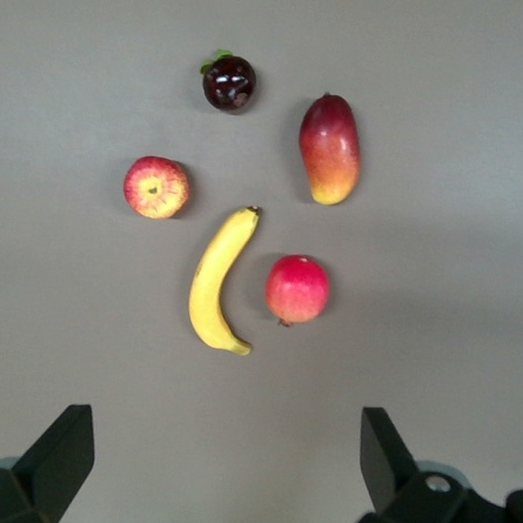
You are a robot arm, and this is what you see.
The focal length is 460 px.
> Taking error as where the robot ended minus where it should be, in image x increasing rightward: if it should be at the dark purple fruit at (229, 78) but ended at the fruit group at (328, 135), is the error positive or negative?
Positive.
> With the origin at the fruit group at (328, 135) and x increasing to the left in the image, is the banana at (223, 248)'s x coordinate positive or negative?
Positive.
> With a dark bar growing down from the image's top, would the banana at (223, 248) stay uncovered longer than the dark purple fruit at (229, 78)?
Yes.
